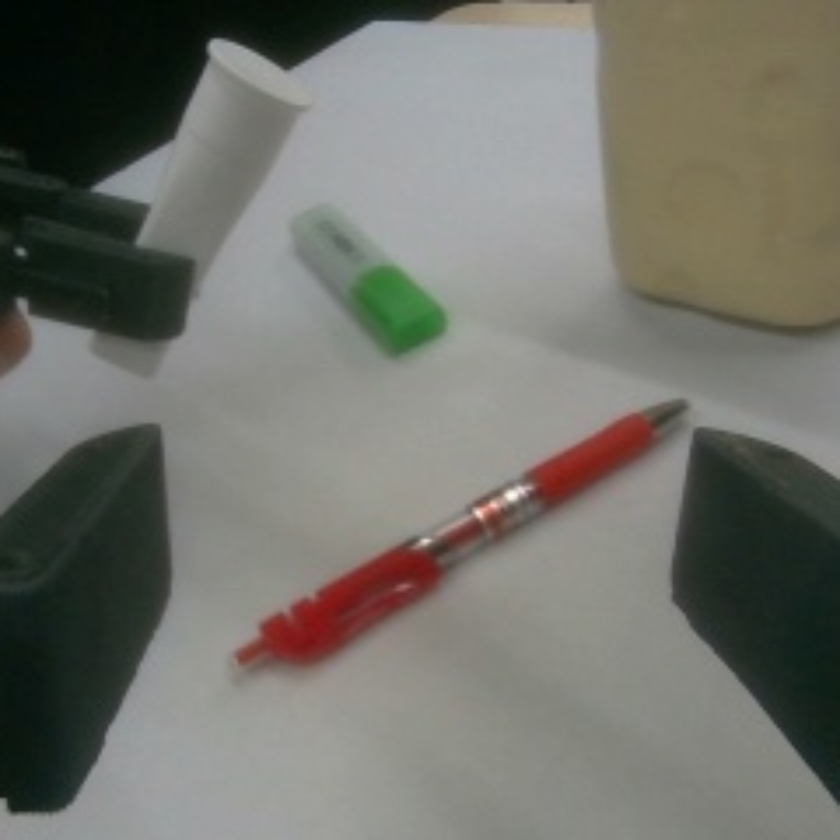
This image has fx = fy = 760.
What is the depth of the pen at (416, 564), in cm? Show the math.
Actual size ≈ 14.6 cm
Edges: (247, 666), (685, 403)
Size in the image = sqrt((685 - 247)^2 + (666 - 403)^2) = 511 px
Distance from the camera = focal length * actual size / size in the image = 760 * 14.6 / 511 = 21.7 cm
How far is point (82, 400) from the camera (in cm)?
32.4
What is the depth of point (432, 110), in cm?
44.8
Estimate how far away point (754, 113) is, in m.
0.197
